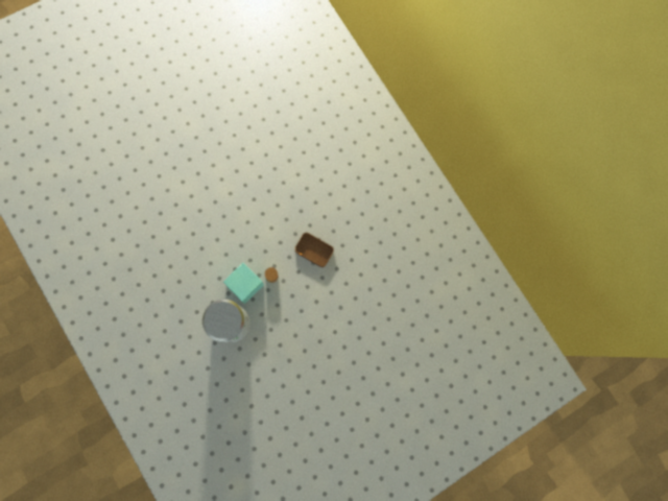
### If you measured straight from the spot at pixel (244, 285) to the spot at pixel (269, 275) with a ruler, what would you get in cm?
4.9

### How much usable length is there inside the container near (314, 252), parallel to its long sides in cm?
6.2

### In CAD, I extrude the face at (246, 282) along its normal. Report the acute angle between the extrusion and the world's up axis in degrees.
0

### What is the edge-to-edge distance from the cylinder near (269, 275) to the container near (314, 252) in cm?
4.9

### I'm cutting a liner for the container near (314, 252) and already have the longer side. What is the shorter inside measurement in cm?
3.9

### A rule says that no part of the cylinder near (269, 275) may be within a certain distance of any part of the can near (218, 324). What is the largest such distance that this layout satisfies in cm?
6.6

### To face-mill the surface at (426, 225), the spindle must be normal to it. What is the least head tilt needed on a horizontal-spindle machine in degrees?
90

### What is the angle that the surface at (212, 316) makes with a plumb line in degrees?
90

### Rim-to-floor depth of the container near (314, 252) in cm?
1.5

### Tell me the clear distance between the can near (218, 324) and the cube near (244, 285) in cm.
0.9

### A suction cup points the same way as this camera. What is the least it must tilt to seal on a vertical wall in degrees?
79

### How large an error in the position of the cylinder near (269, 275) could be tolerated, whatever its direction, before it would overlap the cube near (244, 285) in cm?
0.9

